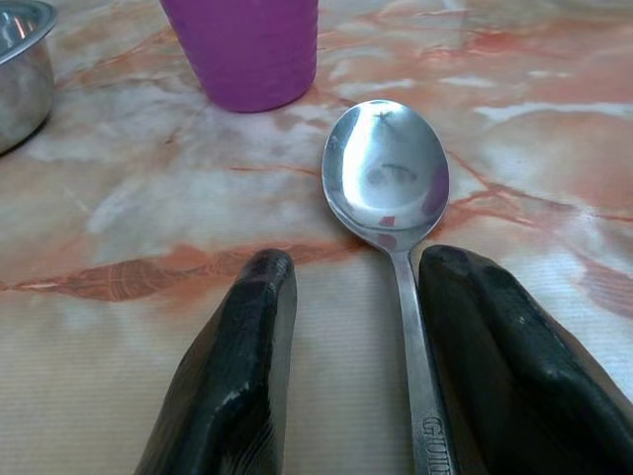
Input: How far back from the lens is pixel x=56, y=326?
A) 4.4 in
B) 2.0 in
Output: A
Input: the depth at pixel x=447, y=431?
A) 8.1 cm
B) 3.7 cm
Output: A
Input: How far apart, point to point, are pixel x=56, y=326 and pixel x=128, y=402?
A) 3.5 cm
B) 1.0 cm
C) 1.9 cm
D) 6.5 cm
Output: A
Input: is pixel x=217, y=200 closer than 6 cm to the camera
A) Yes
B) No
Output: B
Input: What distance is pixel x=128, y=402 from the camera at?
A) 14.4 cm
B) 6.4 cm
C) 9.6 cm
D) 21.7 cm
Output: C
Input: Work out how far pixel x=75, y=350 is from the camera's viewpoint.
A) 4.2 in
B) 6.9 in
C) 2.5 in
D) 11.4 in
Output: A
